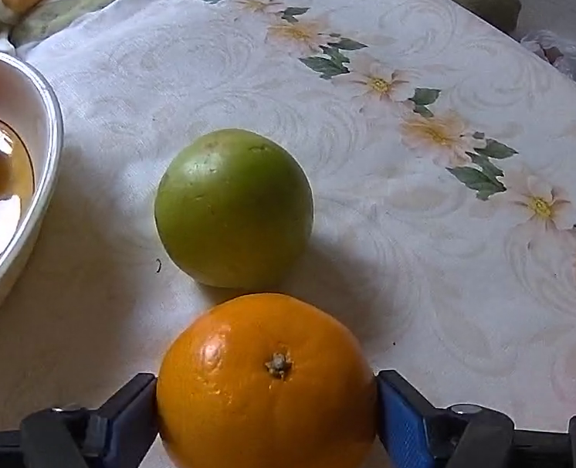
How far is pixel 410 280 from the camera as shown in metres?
0.20

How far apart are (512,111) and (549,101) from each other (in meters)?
0.02

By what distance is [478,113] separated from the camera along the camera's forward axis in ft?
0.84

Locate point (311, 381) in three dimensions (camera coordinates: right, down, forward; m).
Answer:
(0.005, 0.032, 0.122)

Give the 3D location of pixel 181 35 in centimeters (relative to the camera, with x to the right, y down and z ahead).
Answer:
(-5.7, -10.8, 29.6)

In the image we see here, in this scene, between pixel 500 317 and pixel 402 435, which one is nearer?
pixel 402 435

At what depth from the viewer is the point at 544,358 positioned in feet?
0.60

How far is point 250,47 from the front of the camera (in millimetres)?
288

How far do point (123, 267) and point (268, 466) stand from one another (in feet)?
0.35

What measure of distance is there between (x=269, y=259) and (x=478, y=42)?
181mm

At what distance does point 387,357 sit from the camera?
0.600 ft

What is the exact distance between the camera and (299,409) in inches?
4.69

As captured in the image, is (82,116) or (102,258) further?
(82,116)

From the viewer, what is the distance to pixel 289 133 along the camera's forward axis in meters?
0.25

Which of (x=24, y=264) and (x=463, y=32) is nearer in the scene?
(x=24, y=264)

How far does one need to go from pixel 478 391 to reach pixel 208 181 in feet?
0.36

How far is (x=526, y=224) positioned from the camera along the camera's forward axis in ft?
0.71

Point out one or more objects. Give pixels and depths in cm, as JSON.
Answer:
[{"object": "tablecloth", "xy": [423, 148], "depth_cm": 24.3}, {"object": "green apple", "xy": [234, 206], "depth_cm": 17.3}]
